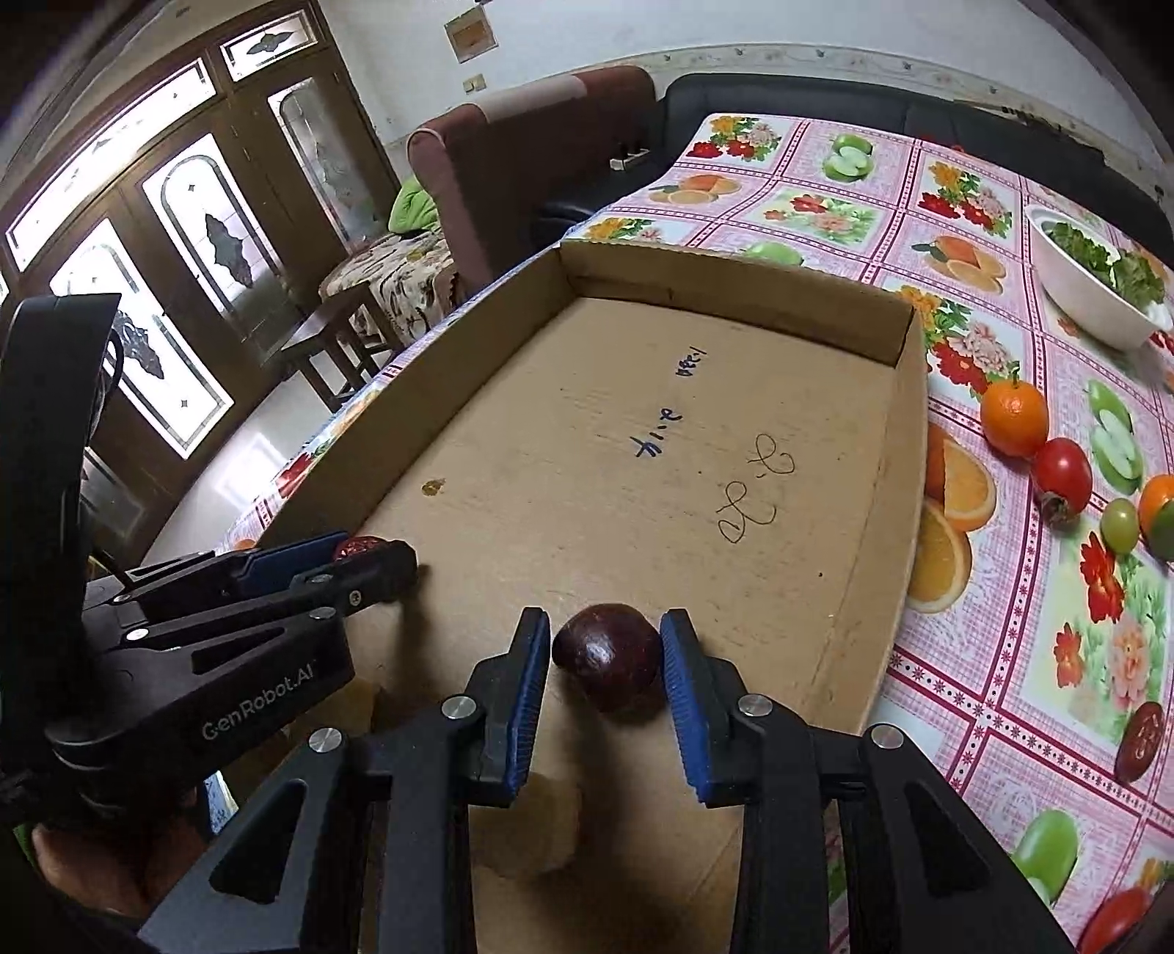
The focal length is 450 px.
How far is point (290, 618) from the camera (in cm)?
8.8
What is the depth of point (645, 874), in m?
0.093
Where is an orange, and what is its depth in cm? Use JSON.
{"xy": [943, 561], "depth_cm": 12.5}
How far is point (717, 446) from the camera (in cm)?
16.9
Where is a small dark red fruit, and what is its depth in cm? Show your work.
Position in the image: (609, 647)
Edge pixels: (575, 614), (645, 689)
Span in the image = sqrt((645 - 575)**2 + (689 - 614)**2) = 103 px
Real span ~ 2.7 cm
Distance = focal length * real span / span in the image = 450 * 2.7 / 103 = 11.8 cm
